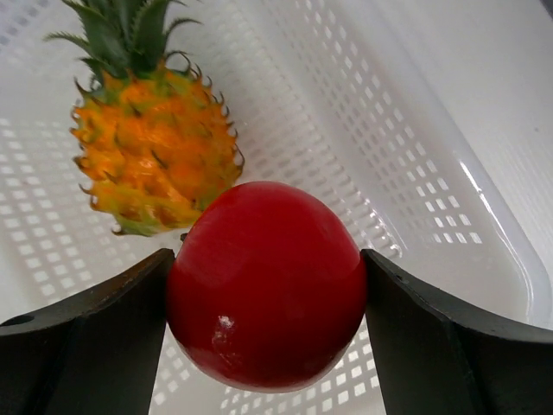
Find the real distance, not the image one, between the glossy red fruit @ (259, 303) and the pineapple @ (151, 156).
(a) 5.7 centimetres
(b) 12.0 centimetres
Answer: (b)
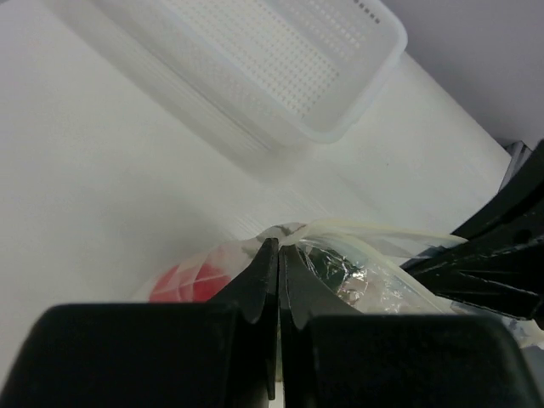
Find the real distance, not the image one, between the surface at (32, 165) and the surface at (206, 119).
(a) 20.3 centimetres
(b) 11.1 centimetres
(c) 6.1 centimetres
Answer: (a)
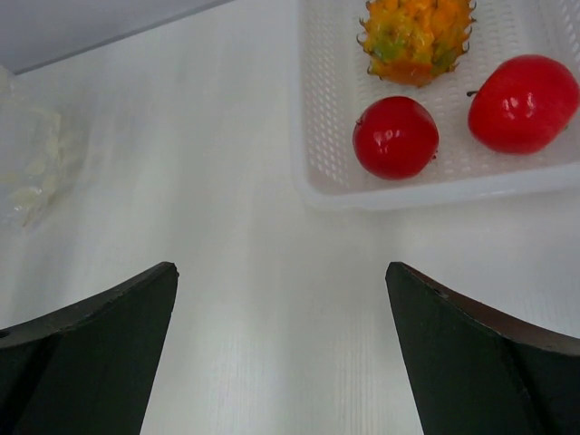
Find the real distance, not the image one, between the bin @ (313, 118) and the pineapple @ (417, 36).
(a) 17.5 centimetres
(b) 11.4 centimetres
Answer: (b)
